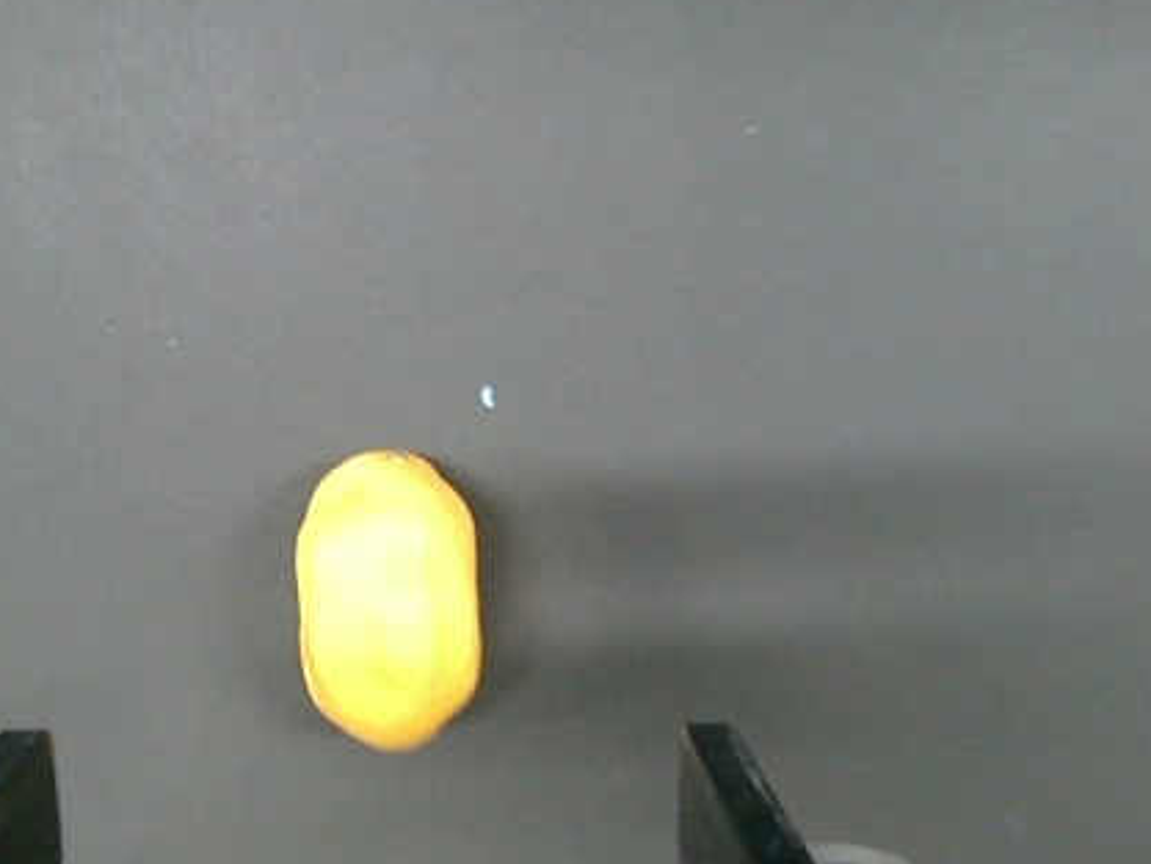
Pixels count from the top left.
Q: Judging by the image, how wide do you think the potato is?
A: approx. 2.2 inches
Q: So how long's the potato?
A: approx. 3.6 inches
Q: Tell me how far into the scene the potato sits, measured from the camera.
A: approx. 12.4 inches
